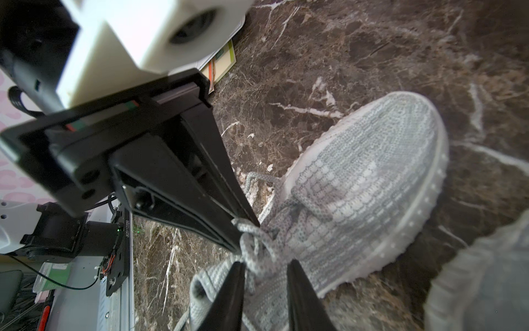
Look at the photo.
Operator: In image space from the wrist cam, does the gripper go up or down toward the shoe at (x=353, y=201)?
Robot: up
Operator: Looking at the image, is the shoe at (x=353, y=201) situated on the gripper's left or right?
Robot: right
Operator: Along the gripper's pointing direction, how far is the fingertip plane from the shoe at (x=353, y=201)?
Robot: 2.7 cm
